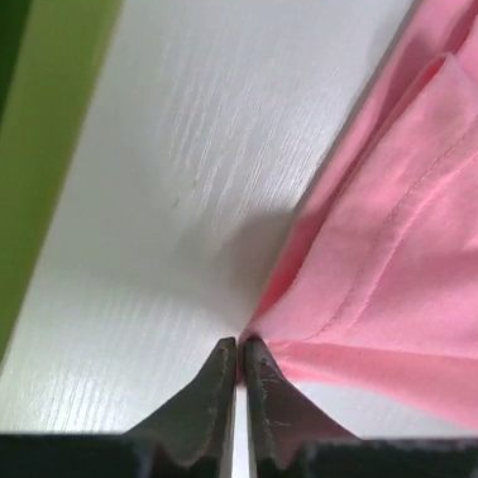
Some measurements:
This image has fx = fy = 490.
How far away does the pink cloth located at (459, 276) sit from the point where this was shot? Report lengths in millimetres. Number only.
156
Is the pink cloth left or right of the gripper, and by how much? Report lengths in millimetres. Number only. Positive means left.
-72
